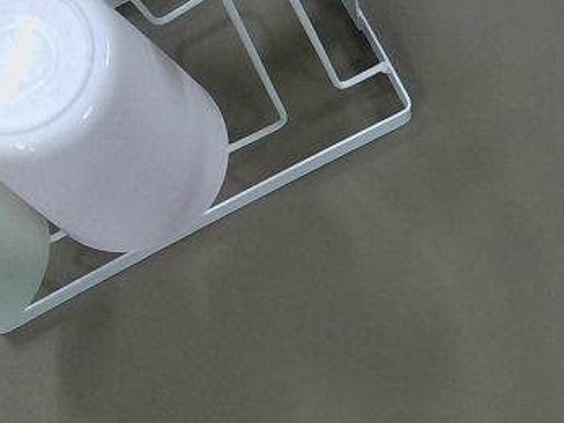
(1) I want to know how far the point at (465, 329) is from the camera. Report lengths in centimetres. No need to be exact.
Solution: approximately 34 centimetres
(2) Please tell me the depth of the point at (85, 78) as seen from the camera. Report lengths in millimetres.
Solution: approximately 219 millimetres
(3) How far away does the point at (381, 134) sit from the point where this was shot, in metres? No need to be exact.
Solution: approximately 0.37 metres
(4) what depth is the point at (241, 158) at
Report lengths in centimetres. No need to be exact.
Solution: approximately 38 centimetres
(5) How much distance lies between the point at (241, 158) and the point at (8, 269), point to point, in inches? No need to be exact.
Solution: approximately 5 inches
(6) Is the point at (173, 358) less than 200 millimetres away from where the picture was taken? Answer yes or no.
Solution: no
